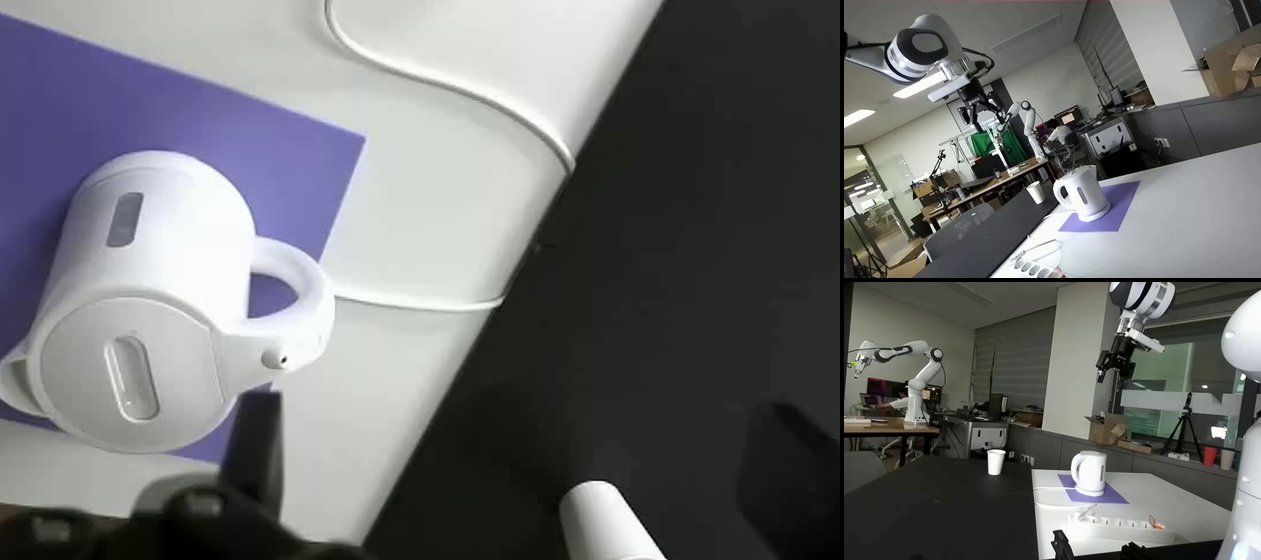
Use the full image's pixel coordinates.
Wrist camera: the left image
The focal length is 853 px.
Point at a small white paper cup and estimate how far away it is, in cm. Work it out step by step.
Pixel: (606, 542)
Edges: (569, 558), (653, 540)
Span in the image = √((653 − 569)² + (558 − 540)²) = 86 px
True span ≈ 7.2 cm
Distance from the camera = focal length × true span / span in the image = 853 × 7.2 / 86 = 71.4 cm
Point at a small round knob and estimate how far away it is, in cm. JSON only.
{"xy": [272, 358], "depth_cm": 49.3}
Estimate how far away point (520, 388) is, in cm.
73.3
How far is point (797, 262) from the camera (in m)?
0.689
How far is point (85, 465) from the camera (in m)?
0.744
